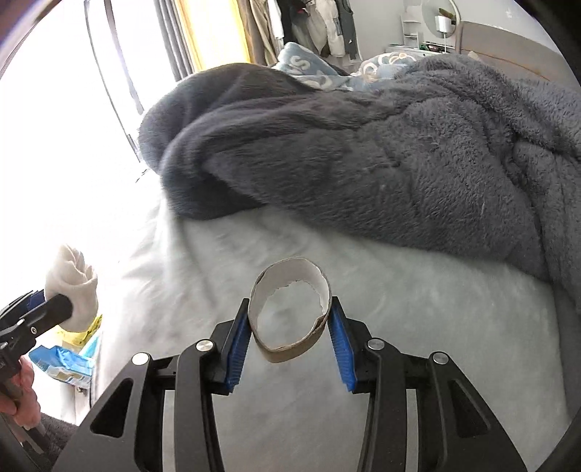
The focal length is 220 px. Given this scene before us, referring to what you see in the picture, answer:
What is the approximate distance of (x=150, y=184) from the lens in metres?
0.405

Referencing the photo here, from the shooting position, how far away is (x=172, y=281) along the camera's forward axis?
0.637 feet

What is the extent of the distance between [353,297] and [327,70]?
596mm

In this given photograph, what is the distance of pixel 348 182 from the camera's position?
0.173m

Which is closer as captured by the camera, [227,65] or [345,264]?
[345,264]

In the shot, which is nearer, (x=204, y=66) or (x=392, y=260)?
(x=392, y=260)

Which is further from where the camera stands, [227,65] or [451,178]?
[227,65]

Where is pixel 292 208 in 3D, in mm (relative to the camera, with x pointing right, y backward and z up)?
(2, -194, 31)

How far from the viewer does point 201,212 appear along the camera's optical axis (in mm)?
248

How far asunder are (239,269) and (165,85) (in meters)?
2.227

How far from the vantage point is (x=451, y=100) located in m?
0.163

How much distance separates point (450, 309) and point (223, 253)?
0.699 feet

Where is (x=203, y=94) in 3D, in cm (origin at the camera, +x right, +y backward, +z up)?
(-10.7, -21.6, 18.7)

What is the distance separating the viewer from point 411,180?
159 mm

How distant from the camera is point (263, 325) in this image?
0.522 ft

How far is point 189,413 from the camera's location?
0.043m

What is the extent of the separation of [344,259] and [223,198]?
0.487 ft

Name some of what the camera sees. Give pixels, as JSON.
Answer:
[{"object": "blue packet", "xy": [63, 365]}]
